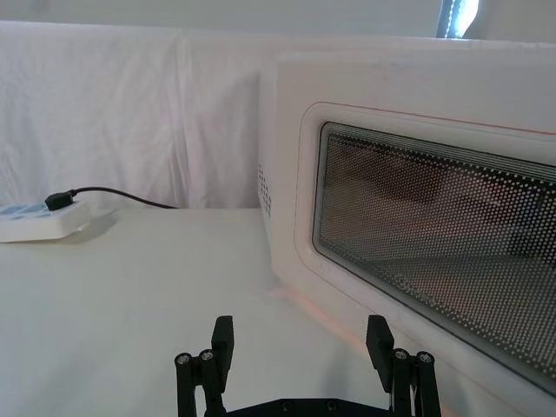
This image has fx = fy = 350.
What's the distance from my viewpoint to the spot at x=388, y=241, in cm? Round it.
27
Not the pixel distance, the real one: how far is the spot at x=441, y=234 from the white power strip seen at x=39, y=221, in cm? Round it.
51
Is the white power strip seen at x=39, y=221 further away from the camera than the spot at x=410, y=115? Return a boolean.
true
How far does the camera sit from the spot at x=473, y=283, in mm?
218
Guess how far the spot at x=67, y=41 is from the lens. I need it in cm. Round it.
56
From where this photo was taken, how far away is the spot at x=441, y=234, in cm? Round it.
23
